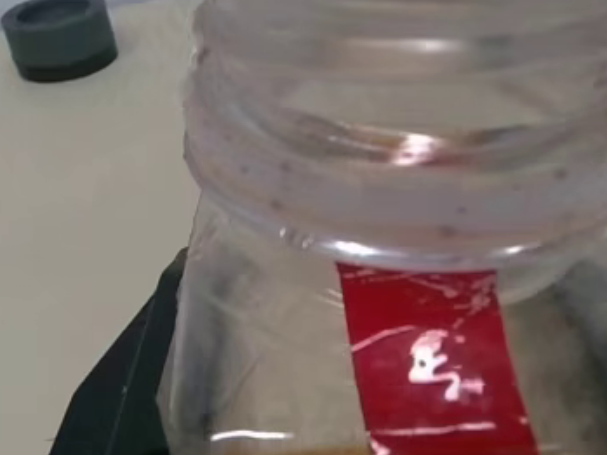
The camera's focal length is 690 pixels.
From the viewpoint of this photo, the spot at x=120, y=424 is 6.5 centimeters away.
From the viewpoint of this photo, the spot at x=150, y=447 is 6.3 centimeters away.
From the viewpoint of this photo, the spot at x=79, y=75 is 40.7 centimeters away.
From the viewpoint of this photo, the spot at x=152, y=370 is 6.9 centimeters away.
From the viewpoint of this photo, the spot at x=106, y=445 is 6.3 centimeters away.
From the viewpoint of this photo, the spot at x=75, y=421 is 6.7 centimeters away.
